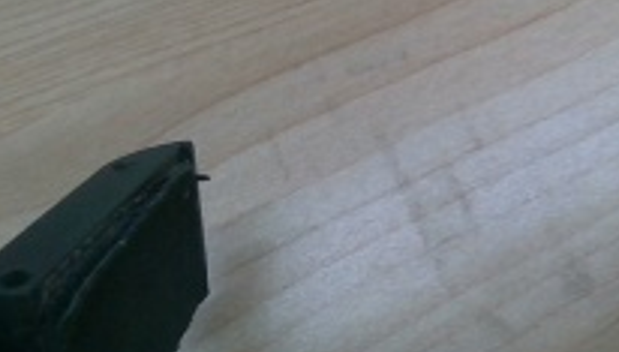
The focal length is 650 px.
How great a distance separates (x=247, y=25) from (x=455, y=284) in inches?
2.59

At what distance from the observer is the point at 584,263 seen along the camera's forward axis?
112 mm

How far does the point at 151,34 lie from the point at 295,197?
0.046 meters

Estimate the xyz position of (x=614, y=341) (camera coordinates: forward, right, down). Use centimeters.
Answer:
(10.8, 5.3, 2.9)

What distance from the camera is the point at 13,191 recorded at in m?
0.129

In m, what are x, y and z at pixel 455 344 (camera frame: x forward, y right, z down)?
(0.111, 0.025, 0.029)

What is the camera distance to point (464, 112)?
0.123 metres

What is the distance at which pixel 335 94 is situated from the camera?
0.418 feet

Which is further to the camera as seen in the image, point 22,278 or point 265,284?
point 265,284

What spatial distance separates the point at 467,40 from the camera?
0.128m

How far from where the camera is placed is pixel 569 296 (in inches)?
4.37

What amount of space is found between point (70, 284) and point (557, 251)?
0.081m

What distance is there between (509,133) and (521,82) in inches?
0.45

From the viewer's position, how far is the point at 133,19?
0.452 ft

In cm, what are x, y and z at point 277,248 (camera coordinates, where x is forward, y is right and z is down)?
(12.0, -0.5, 1.3)

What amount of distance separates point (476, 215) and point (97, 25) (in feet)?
0.278

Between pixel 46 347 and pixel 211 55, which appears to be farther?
pixel 211 55

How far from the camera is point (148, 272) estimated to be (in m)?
0.082

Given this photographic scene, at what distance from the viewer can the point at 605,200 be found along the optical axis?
0.115 meters

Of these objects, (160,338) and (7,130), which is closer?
(160,338)

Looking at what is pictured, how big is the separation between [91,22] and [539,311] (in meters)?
0.104
